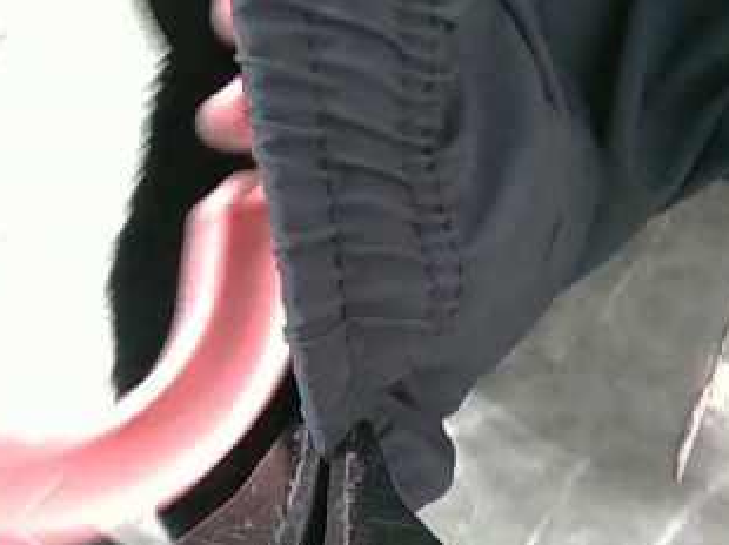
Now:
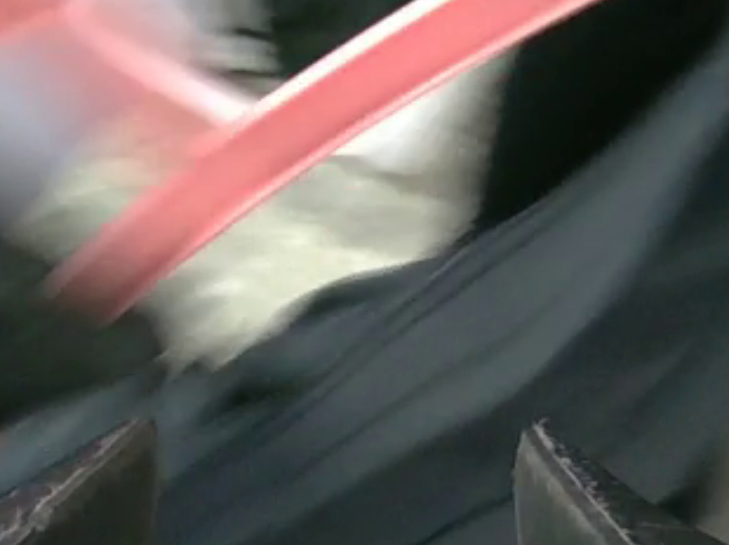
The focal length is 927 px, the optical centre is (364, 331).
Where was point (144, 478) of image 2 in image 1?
on the gripper
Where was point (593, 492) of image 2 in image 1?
on the gripper
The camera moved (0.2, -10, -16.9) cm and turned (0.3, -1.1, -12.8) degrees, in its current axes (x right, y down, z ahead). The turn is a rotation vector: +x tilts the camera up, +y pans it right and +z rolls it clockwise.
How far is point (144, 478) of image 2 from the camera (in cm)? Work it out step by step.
Same point in image 1: it moves with the camera, so can't triangulate
Estimated depth ≈ 14.1 cm
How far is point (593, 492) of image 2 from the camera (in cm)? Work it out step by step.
Same point in image 1: it moves with the camera, so can't triangulate
Estimated depth ≈ 11.0 cm
